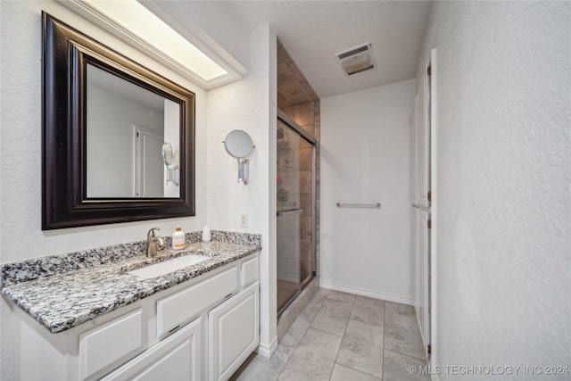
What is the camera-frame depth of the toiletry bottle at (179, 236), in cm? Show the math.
Opposite edges: (178, 226), (178, 249)
True size across the view: about 16.5 cm
Size in pixels = 249 - 226 = 23 px
Focal length: about 200 px
Distance from the camera = focal length * true size / size in pixels = 200 * 16.5 / 23 = 143.5 cm
